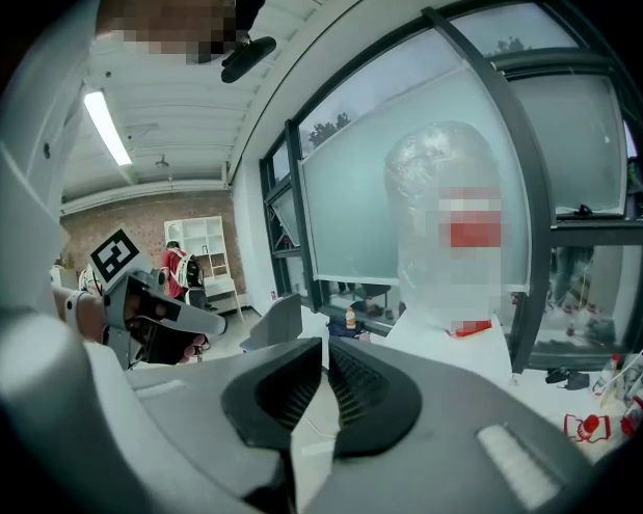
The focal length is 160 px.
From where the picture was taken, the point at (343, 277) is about 1.34m away.
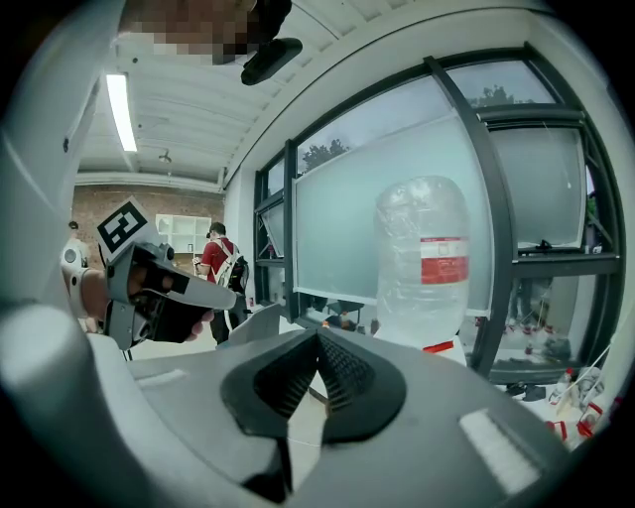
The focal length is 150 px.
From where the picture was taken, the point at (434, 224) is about 0.27m away.
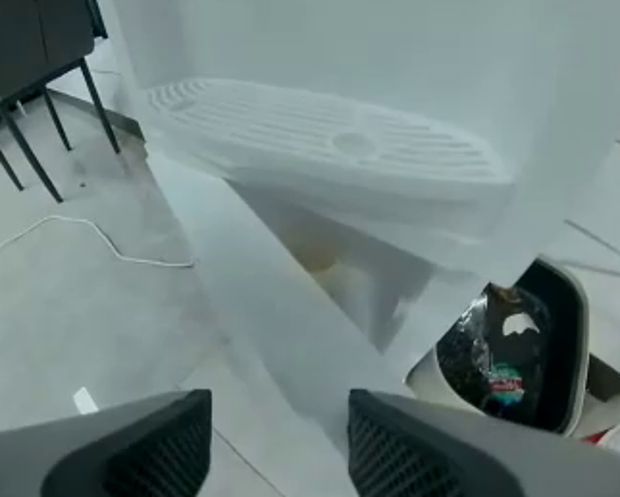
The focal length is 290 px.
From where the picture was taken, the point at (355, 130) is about 0.13m away.
